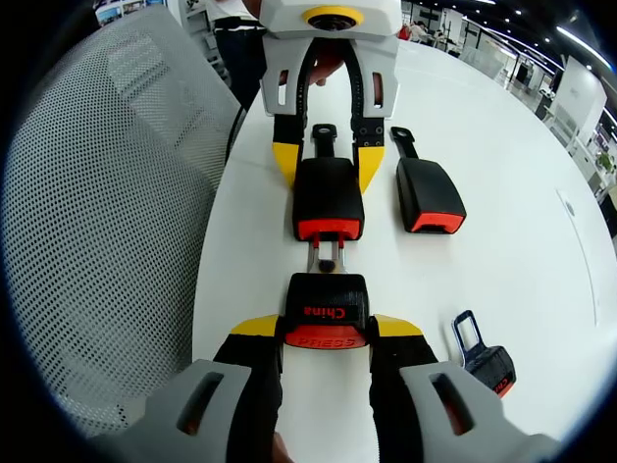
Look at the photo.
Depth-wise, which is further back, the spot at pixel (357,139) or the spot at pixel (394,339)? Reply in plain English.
Checking the spot at pixel (357,139) against the spot at pixel (394,339), the farther from the camera turns out to be the spot at pixel (357,139).
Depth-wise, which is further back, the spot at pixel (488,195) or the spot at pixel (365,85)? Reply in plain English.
Checking the spot at pixel (488,195) against the spot at pixel (365,85), the farther from the camera turns out to be the spot at pixel (488,195).
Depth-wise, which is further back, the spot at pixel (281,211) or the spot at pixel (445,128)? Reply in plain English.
Checking the spot at pixel (281,211) against the spot at pixel (445,128), the farther from the camera turns out to be the spot at pixel (445,128).
